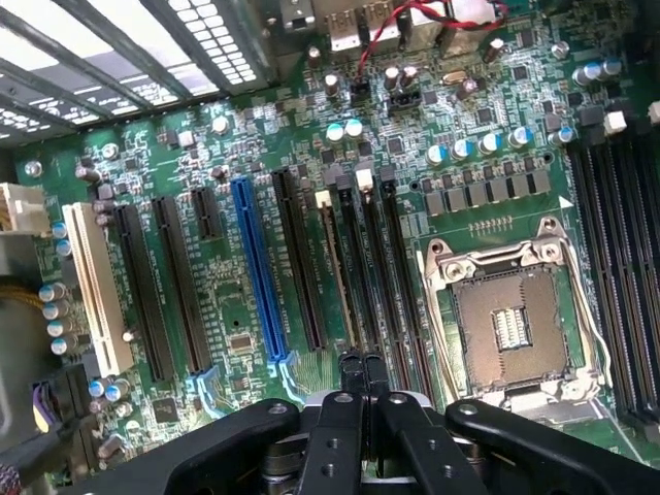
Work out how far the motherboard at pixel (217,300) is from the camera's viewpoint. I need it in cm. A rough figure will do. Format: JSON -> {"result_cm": 21}
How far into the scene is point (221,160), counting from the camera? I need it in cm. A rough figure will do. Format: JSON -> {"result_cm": 20}
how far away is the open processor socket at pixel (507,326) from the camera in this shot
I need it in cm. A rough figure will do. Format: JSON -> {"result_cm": 20}
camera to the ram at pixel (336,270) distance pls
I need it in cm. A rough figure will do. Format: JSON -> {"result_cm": 20}
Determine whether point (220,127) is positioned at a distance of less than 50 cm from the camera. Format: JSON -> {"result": true}
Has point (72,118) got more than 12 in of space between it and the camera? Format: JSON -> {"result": false}
